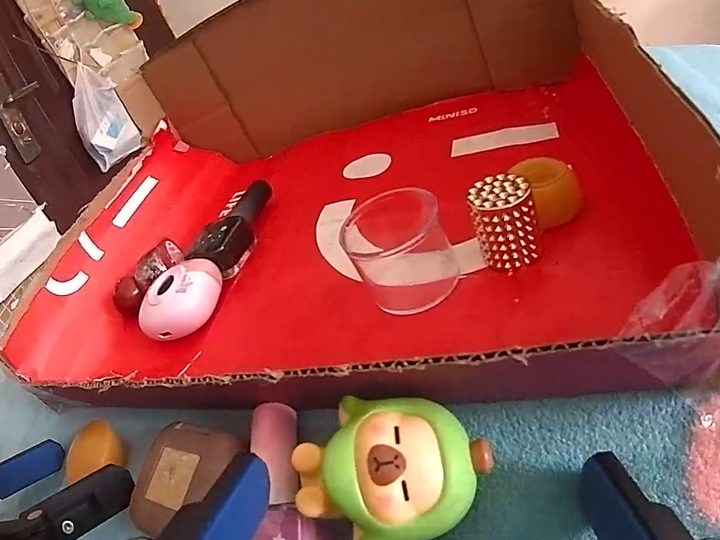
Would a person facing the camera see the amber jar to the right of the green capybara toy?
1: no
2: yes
1
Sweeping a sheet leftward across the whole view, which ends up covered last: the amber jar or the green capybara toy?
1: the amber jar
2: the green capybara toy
2
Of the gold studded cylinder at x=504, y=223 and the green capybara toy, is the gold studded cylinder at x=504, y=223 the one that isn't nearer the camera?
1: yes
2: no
1
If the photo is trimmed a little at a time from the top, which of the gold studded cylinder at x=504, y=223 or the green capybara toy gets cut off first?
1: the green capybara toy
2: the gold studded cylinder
2
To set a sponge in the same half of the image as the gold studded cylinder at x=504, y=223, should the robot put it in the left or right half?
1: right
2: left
1
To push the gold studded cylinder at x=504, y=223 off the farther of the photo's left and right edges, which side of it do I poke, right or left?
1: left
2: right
2
